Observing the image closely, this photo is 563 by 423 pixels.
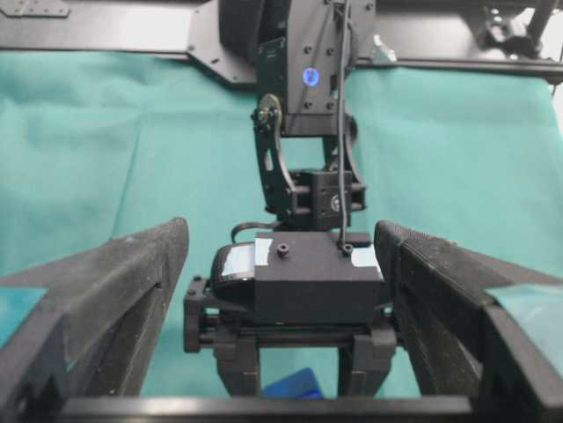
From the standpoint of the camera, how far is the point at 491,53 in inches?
27.69

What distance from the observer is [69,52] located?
2.159 feet

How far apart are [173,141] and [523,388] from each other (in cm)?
53.0

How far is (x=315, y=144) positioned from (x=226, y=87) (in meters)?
0.128

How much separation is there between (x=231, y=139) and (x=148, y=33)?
0.223 metres

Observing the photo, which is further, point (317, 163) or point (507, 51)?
point (507, 51)

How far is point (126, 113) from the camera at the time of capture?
0.613 meters

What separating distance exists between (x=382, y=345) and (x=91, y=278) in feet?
0.627

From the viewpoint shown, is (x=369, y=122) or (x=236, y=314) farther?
(x=369, y=122)

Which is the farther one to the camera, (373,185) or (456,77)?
(456,77)

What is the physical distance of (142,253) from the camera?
0.125 meters

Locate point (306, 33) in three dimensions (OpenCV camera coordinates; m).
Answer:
(0.018, -0.090, 0.289)

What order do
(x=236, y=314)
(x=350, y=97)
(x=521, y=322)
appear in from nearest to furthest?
1. (x=521, y=322)
2. (x=236, y=314)
3. (x=350, y=97)

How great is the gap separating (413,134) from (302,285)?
0.409m

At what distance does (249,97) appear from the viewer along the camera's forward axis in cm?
63.1

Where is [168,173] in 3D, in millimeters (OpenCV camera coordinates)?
(-104, -34, 562)

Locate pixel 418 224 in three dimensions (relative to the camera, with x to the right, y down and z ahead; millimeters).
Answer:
(139, 16, 533)

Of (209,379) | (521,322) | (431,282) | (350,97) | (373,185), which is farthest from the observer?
(350,97)

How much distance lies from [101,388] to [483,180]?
1.703ft

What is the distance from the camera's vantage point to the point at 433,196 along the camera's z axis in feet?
1.820

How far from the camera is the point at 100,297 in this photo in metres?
0.101

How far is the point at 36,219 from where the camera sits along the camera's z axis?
521mm

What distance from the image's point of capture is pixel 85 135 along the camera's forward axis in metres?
0.591
